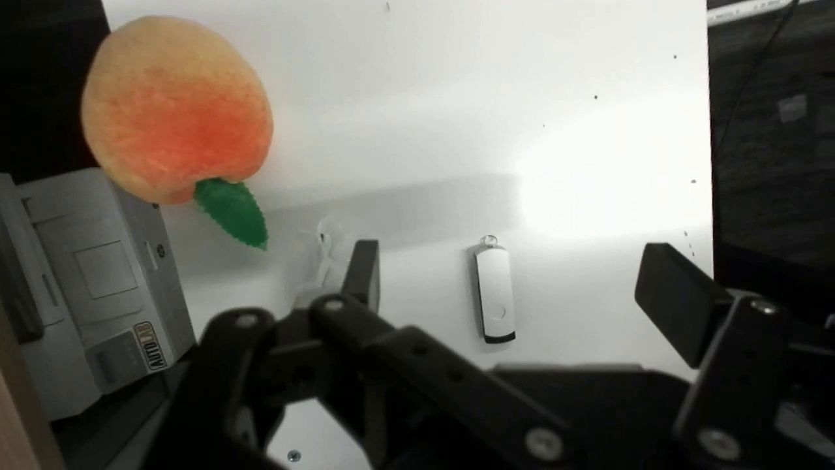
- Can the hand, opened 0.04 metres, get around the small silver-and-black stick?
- Yes.
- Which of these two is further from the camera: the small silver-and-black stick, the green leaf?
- The small silver-and-black stick.
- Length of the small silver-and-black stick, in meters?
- About 0.061 metres.
